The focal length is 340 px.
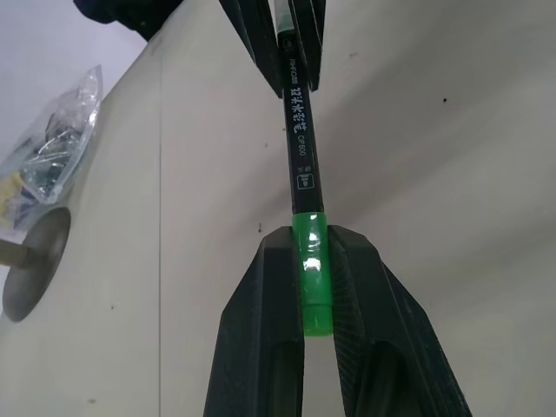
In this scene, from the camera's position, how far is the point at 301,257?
0.301ft

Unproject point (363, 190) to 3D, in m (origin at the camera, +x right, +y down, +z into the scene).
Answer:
(0.043, -0.010, 0.172)

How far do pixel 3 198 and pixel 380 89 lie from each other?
60.7 centimetres

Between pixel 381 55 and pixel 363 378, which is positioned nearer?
pixel 363 378

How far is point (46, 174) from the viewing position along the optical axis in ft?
1.560

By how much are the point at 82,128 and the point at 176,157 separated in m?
0.293

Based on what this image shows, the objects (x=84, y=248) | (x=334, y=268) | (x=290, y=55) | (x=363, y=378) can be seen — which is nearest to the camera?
(x=363, y=378)

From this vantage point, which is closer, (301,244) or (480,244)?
(301,244)

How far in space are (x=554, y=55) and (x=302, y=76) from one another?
0.107 m

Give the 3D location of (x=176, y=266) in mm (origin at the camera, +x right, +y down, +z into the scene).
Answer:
(-79, 43, 266)

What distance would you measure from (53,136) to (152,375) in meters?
0.438

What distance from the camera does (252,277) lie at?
0.075 m

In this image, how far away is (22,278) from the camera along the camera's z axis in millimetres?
471

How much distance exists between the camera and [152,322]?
0.854 ft

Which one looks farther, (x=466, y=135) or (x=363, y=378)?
(x=466, y=135)

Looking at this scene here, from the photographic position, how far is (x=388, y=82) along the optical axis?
189 millimetres

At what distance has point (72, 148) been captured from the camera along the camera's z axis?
1.672ft

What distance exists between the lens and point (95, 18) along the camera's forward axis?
0.599 m

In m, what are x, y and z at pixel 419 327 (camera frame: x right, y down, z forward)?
(0.026, 0.022, 0.064)

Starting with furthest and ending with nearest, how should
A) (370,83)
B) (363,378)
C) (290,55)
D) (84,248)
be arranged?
(84,248) > (370,83) > (290,55) > (363,378)

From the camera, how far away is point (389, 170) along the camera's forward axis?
16.6cm

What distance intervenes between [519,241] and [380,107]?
98mm

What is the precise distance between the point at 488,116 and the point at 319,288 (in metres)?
0.116
